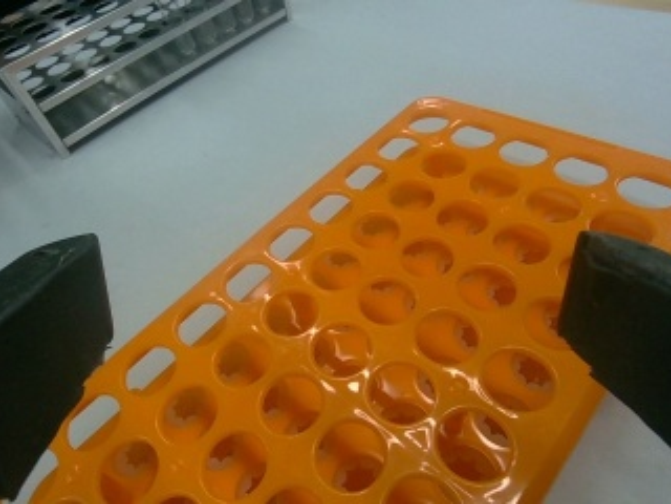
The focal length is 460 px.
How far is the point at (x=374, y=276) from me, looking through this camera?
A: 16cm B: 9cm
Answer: A
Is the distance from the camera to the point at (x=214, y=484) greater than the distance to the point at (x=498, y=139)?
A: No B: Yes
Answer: A
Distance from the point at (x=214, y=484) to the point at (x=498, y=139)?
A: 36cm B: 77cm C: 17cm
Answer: C
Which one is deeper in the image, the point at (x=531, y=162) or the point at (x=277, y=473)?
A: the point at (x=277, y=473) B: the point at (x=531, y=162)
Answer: B
